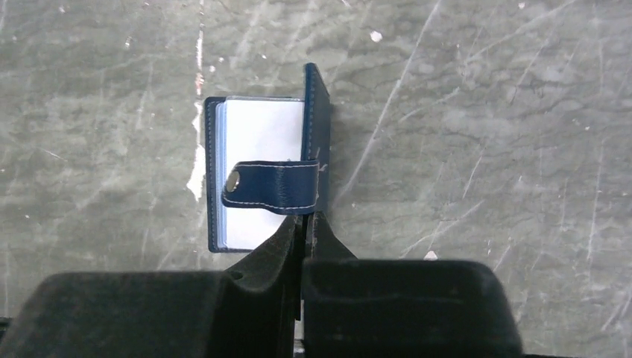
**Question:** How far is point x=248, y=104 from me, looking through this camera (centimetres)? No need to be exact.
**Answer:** 15 cm

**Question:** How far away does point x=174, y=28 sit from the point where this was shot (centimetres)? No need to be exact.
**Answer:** 21 cm

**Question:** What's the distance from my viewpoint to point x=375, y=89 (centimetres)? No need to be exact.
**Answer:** 22 cm

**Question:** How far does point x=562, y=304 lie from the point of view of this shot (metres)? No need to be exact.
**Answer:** 0.24 m

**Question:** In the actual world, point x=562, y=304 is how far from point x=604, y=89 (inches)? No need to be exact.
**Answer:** 6 in

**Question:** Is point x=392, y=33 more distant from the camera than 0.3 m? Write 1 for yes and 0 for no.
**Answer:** 0

